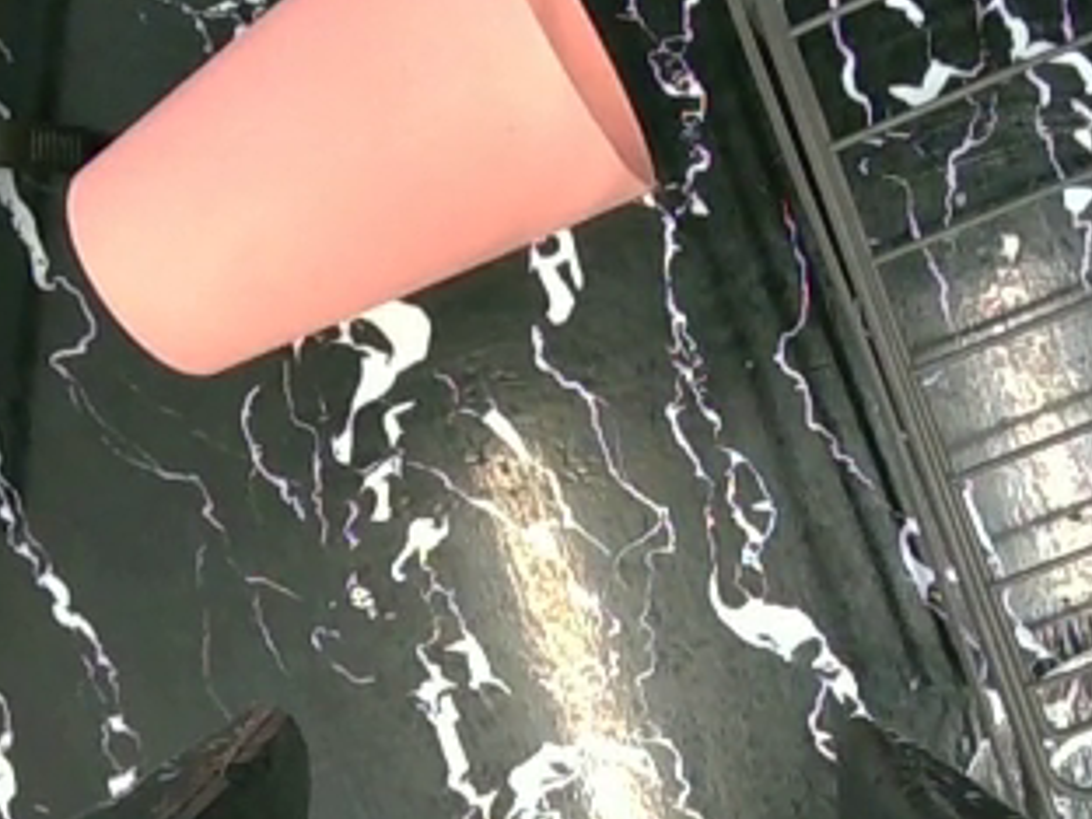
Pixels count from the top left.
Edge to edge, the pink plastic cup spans 7.2 cm.
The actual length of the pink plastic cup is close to 14.2 cm.
